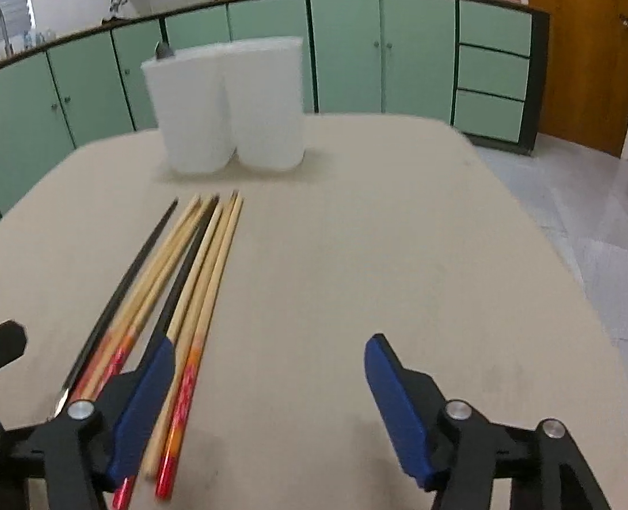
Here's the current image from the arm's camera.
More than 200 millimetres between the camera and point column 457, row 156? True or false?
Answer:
True.
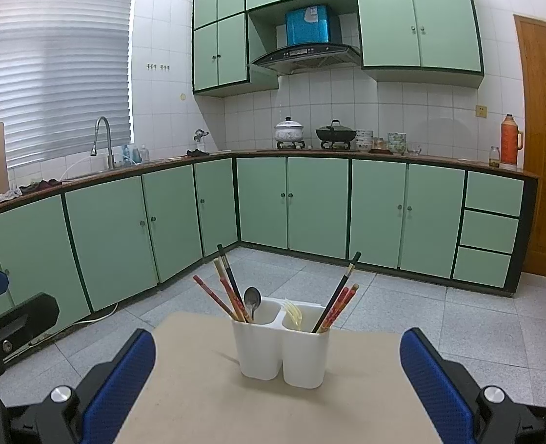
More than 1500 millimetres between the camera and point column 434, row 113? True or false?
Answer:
True.
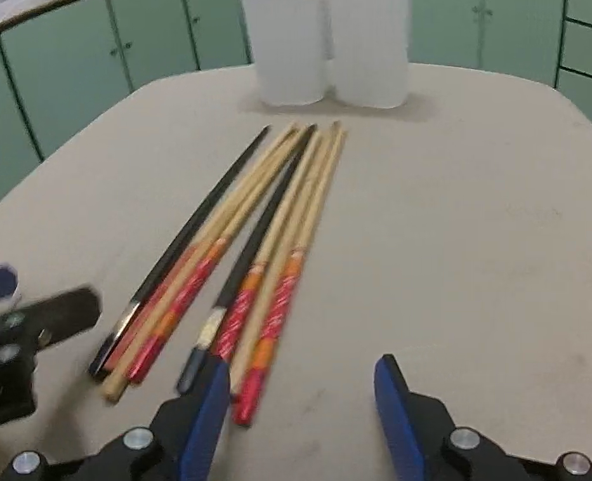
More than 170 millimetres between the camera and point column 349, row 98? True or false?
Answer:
True.
